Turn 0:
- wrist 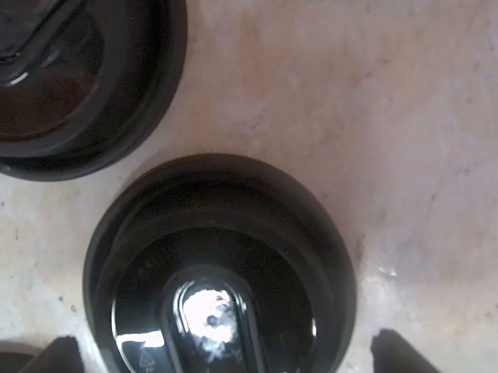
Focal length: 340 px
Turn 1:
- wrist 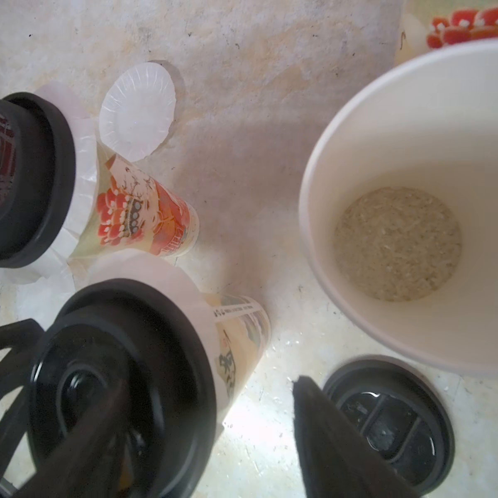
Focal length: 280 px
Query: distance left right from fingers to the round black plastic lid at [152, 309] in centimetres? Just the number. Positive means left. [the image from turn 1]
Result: 2.1
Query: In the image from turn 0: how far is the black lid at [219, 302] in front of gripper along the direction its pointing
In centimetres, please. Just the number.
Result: 1.1
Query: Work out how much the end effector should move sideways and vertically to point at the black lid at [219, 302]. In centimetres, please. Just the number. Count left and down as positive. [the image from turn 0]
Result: 0.1, -1.1
